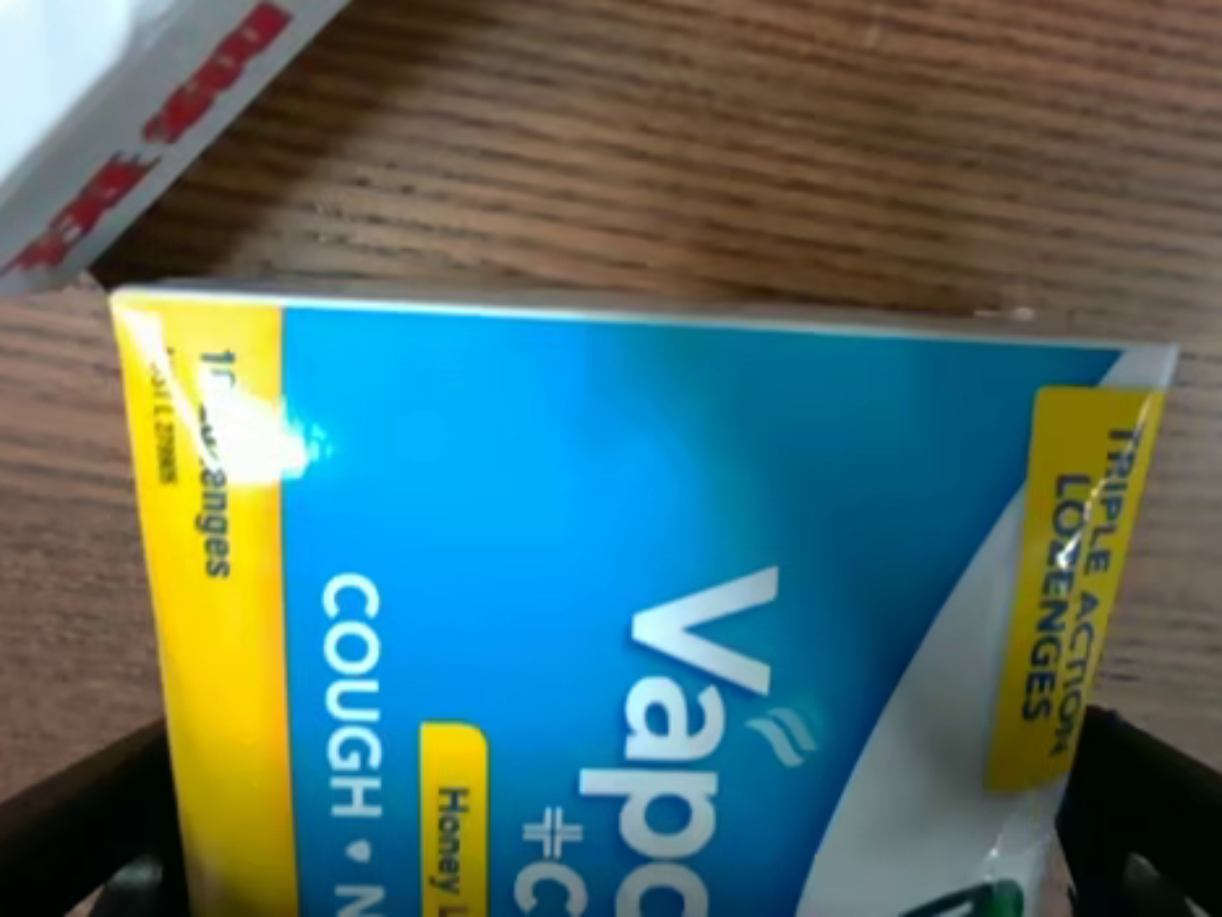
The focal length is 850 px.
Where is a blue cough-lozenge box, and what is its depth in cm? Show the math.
Pixel: (596, 552)
Endpoints: (156, 597), (1102, 645)
Apparent size = sqrt((1102 - 156)^2 + (645 - 597)^2) = 947 px
Actual size: about 7.5 cm
Depth = focal length * actual size / apparent size = 850 * 7.5 / 947 = 6.7 cm
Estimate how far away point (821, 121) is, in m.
0.09
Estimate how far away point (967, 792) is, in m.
0.07
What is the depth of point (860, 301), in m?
0.09
